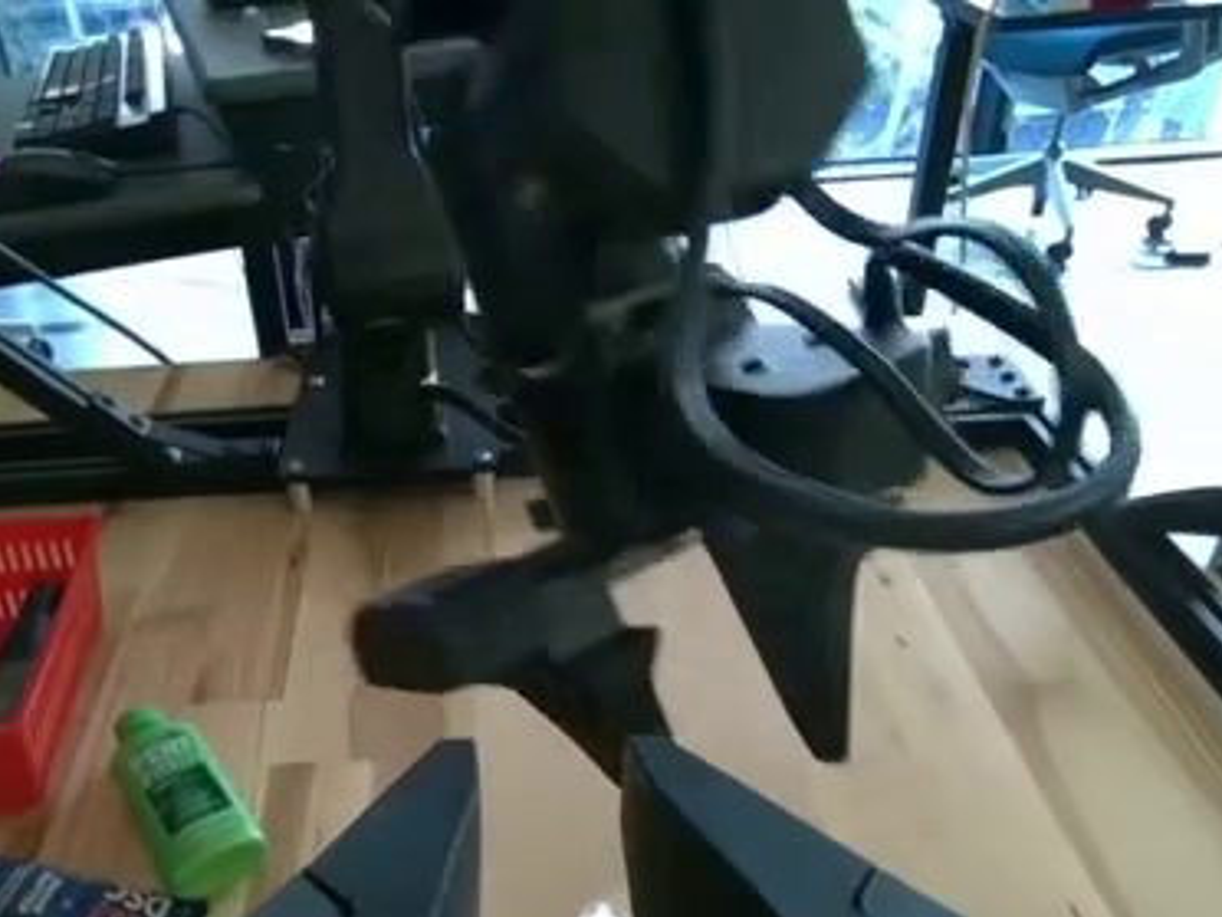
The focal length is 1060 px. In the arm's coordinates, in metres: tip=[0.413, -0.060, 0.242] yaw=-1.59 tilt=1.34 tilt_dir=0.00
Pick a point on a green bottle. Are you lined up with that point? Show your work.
Green bottle: pixel (198, 826)
Spot straight below the gripper: below the picture
Error right in the picture ~ -0.126 m
Error up in the picture ~ 0.200 m
Picture right, in the arm's axes = (cos(yaw), sin(yaw)) = (cos(-1.59), sin(-1.59)) = (-0.019, -1.000)
Picture up, in the arm's axes = (-sin(yaw), cos(yaw)) = (1.000, -0.019)
Move = error right * picture right + error up * picture up = -0.126 * (-0.019, -1.000) + 0.200 * (1.000, -0.019) = (0.202, 0.122) m
Goal = tip + move = (0.413, -0.060) + (0.202, 0.122) = (0.615, 0.062) m
Length of the move = sqrt(0.202**2 + 0.122**2) = 0.236 m
Lined up (within 0.02 m)? 0.236 >= 0.02, so no
